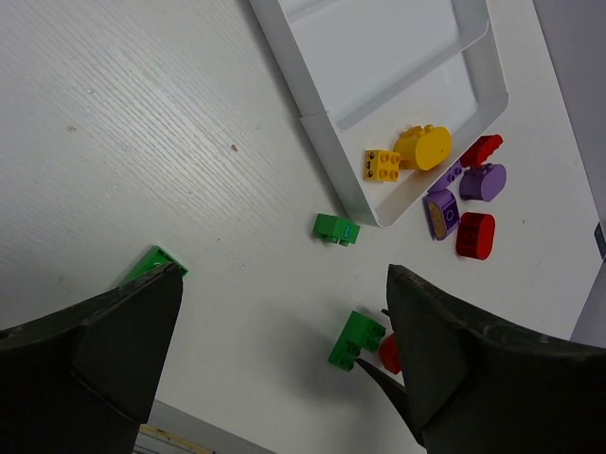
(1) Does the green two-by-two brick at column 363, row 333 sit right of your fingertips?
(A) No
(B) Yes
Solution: B
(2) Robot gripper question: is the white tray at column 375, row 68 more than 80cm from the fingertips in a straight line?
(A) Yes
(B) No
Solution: B
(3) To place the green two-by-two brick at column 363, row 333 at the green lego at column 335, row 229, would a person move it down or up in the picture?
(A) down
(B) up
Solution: B
